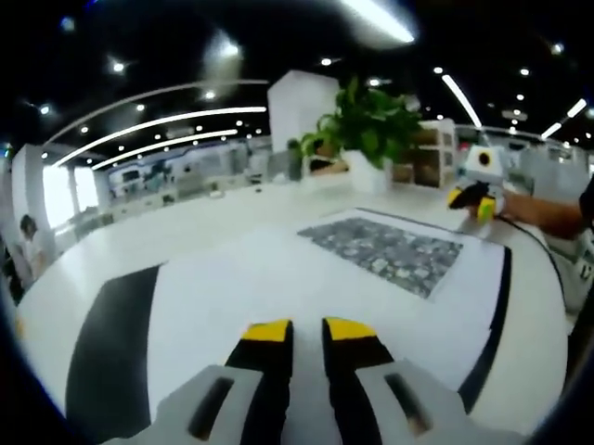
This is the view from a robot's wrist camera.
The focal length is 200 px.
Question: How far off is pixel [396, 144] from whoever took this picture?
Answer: 44.1 cm.

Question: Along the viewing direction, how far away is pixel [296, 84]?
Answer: 262.6 cm.

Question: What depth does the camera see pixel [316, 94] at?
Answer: 284.5 cm.

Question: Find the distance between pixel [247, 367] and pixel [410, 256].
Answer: 18.5 cm.

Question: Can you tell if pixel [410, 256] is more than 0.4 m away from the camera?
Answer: Nope.

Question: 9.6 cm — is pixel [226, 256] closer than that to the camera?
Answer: Nope.

